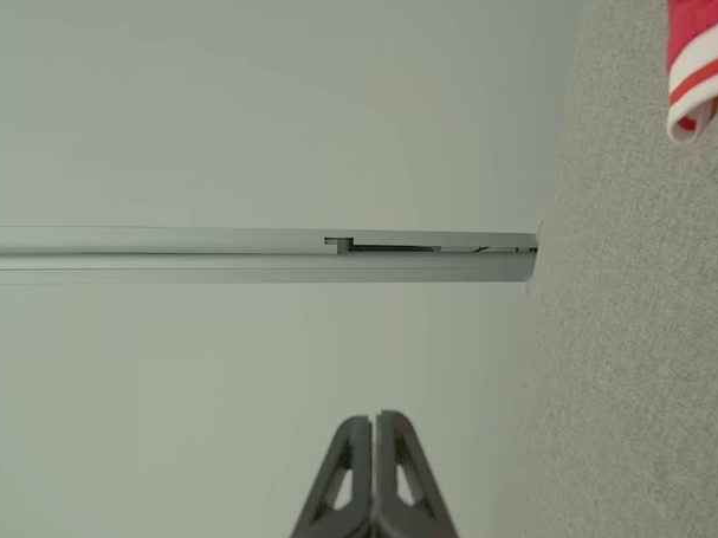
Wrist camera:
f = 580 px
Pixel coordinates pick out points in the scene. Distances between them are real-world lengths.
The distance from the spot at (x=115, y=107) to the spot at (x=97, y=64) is 0.040 meters.
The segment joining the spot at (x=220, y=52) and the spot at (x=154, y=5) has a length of 0.070 meters.
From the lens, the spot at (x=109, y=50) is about 0.567 meters away.
